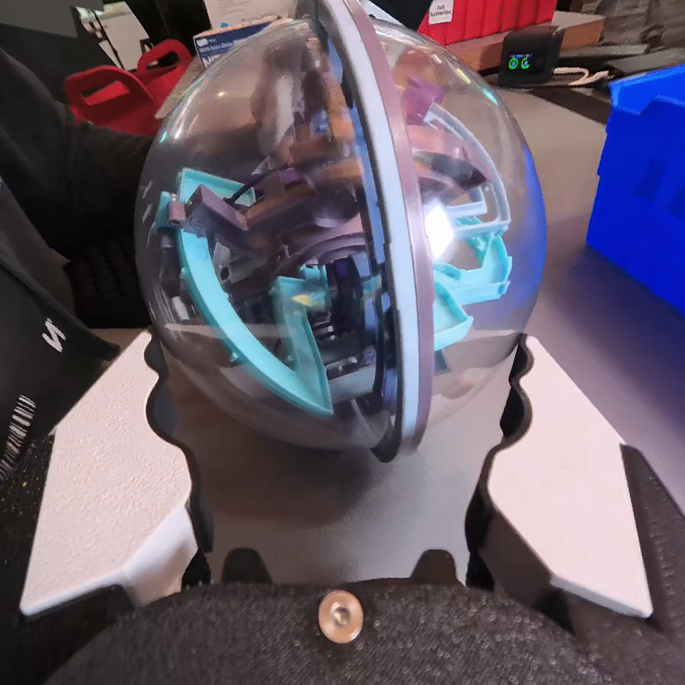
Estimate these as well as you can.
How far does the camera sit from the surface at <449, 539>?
~0.16 meters
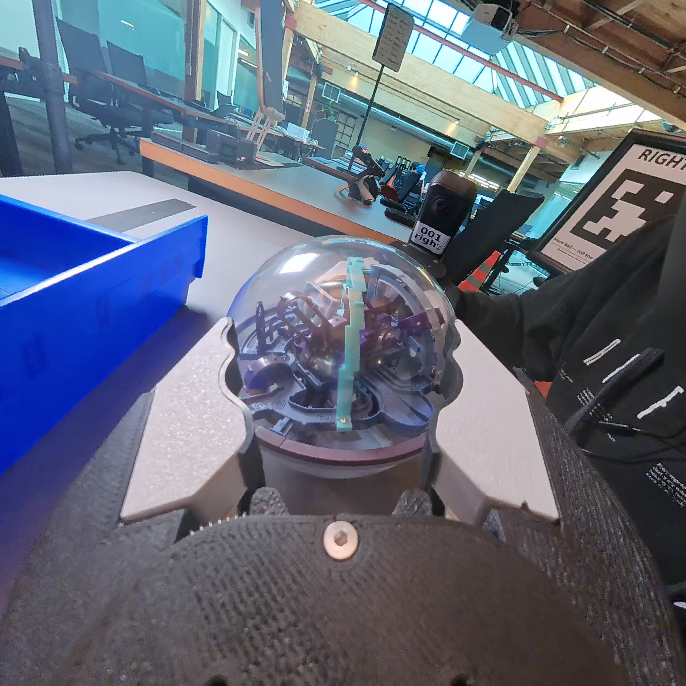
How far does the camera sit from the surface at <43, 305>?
~0.13 meters
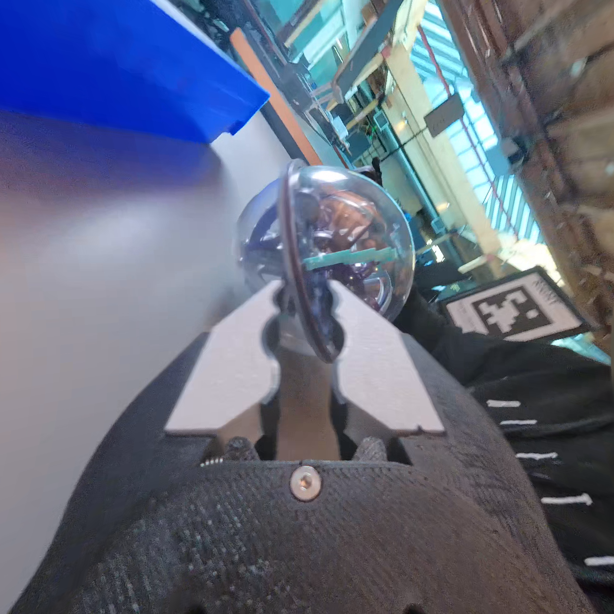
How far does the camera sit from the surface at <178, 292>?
~0.19 meters
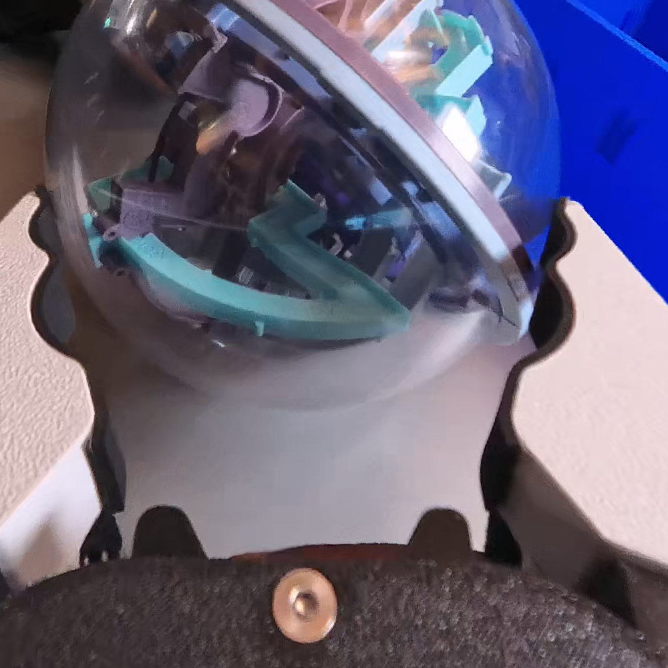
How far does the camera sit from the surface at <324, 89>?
~0.09 meters
